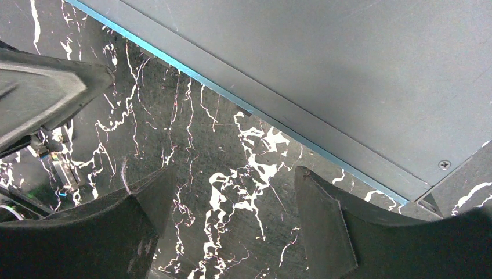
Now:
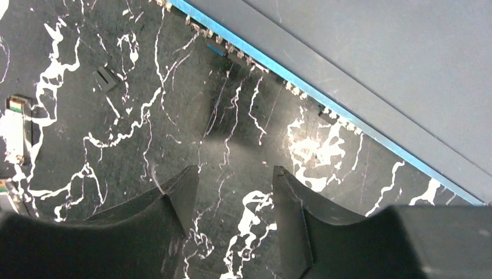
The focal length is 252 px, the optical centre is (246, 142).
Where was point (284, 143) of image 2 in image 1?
[233, 131]
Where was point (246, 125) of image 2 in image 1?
[200, 114]
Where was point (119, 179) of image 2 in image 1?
[121, 156]
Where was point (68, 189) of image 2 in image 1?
[92, 161]
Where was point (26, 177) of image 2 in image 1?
[69, 151]
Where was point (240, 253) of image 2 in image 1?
[216, 226]
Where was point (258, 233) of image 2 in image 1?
[227, 210]
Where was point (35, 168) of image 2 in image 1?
[72, 145]
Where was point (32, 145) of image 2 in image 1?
[68, 128]
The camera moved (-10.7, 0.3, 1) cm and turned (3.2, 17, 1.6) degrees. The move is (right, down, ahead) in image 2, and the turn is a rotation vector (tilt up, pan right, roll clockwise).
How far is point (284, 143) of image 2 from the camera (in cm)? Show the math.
Match in image 1: (233, 131)
Lens distortion: small
Corrected for the turn = (233, 131) rotated by (-3.2, -17, -1.6) degrees = (154, 146)
Disparity in x = 154 - 284 = -130 px
Pixels from centre = 154 - 246 = -92 px
Depth = (focal length × move right - pixels from centre × move ahead) / disparity = (252 × (-10.7) - (-92) × 1) / (-130) = (-2696.4 - (-92)) / (-130) = -2604.4 / (-130) = 20.0 cm
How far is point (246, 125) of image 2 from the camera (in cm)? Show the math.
Match in image 1: (200, 114)
Lens distortion: small
Corrected for the turn = (200, 114) rotated by (-3.2, -17, -1.6) degrees = (115, 129)
Disparity in x = 115 - 246 = -131 px
Pixels from centre = 115 - 246 = -131 px
Depth = (focal length × move right - pixels from centre × move ahead) / disparity = (252 × (-10.7) - (-131) × 1) / (-131) = (-2696.4 - (-131)) / (-131) = -2565.4 / (-131) = 19.6 cm
